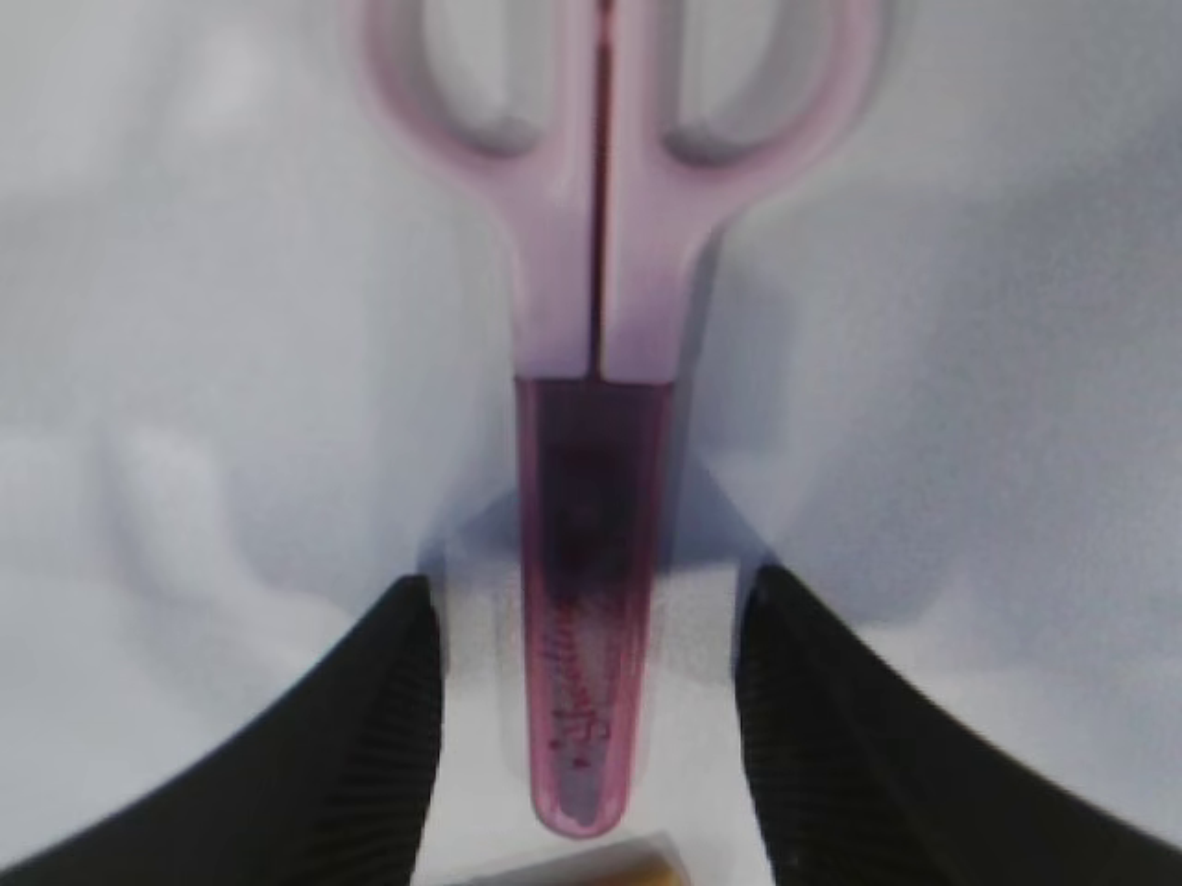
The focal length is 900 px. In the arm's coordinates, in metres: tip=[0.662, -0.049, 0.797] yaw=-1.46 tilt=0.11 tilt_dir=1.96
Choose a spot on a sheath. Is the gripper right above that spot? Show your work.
Sheath: pixel (591, 556)
Where the gripper would land: (585, 598)
Error right in the picture ~ 0.001 m
Error up in the picture ~ 0.011 m
Picture right, in the arm's axes = (cos(yaw), sin(yaw)) = (cos(-1.46), sin(-1.46)) = (0.111, -0.994)
Picture up, in the arm's axes = (-sin(yaw), cos(yaw)) = (0.994, 0.111)
Move = error right * picture right + error up * picture up = 0.001 * (0.111, -0.994) + 0.011 * (0.994, 0.111) = (0.011, 0.000) m
Goal = tip + move = (0.662, -0.049) + (0.011, 0.000) = (0.673, -0.049) m
Distance to move = sqrt(0.011**2 + 0.000**2) = 0.011 m
Lined up (within 0.02 m)? 0.011 < 0.02, so yes
